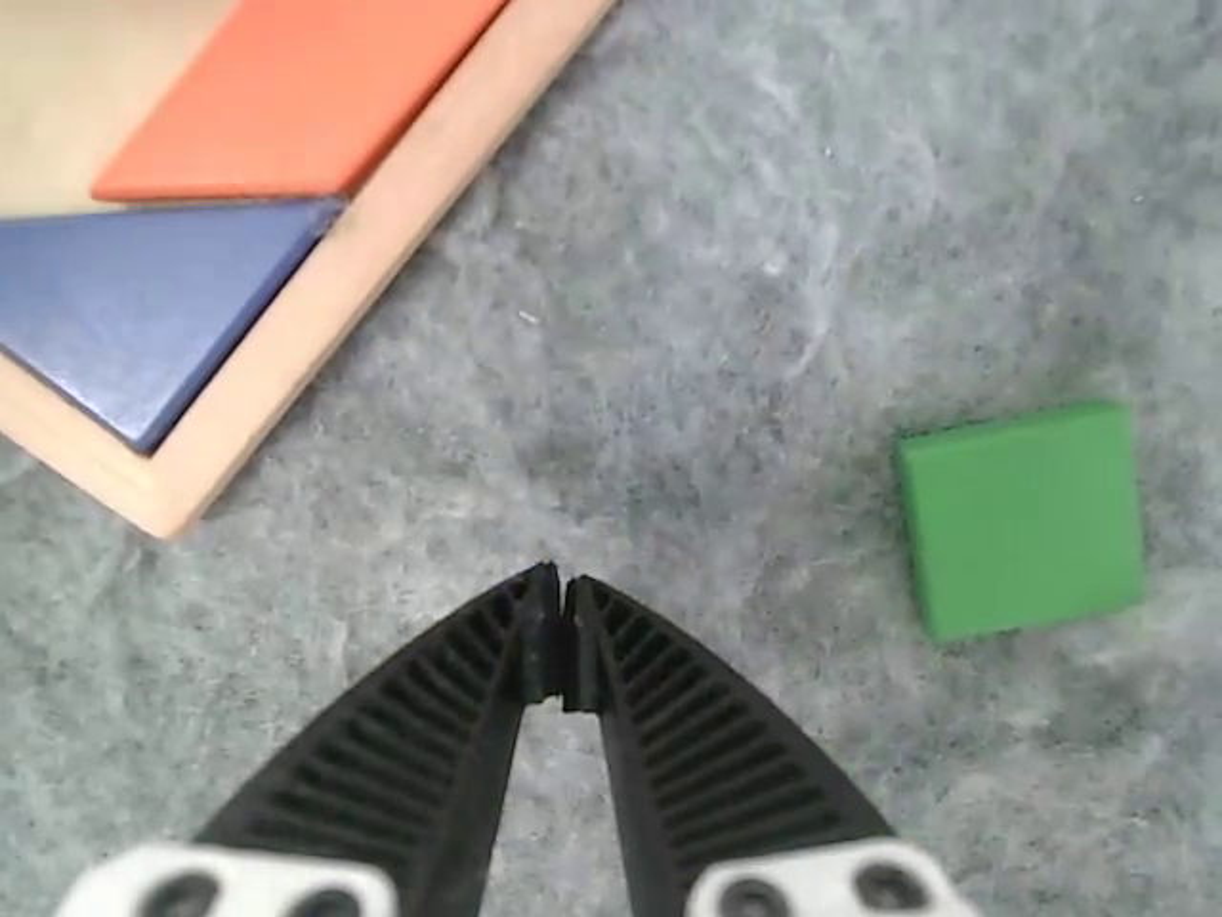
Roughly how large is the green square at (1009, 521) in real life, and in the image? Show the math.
Real size ≈ 3.7 cm
Opposite edges: (910, 539), (1138, 500)
Size in the image = √((1138 − 910)² + (539 − 500)²) = 231 px
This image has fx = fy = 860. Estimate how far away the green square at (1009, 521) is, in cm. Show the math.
Depth = focal length × real size ÷ size in the image = 860 × 3.7 ÷ 231 = 13.8 cm
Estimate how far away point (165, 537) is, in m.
0.135
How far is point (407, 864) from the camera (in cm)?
7.9
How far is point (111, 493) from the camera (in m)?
0.132
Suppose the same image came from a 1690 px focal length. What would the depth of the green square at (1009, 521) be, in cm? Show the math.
Depth = focal length × real size ÷ size in the image = 1690 × 3.7 ÷ 231 = 27.1 cm
